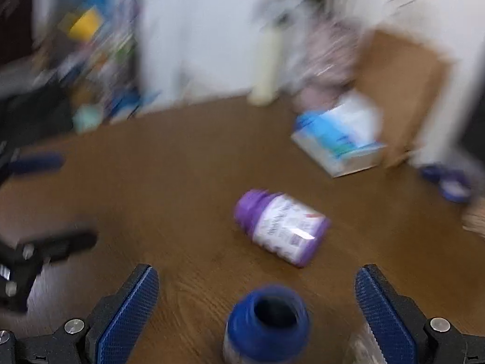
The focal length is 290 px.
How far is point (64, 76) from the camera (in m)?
2.014
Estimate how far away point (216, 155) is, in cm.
47.9
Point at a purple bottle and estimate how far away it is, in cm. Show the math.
Location: (278, 223)
Edge pixels: (239, 200), (318, 245)
Apparent span = sqrt((318 - 239)^2 + (245 - 200)^2) = 91 px
Actual span ≈ 10.3 cm
Distance from the camera = focal length * actual span / apparent span = 290 * 10.3 / 91 = 32.8 cm
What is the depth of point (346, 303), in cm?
29.6
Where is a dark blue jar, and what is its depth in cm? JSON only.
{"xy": [257, 341], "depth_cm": 16.9}
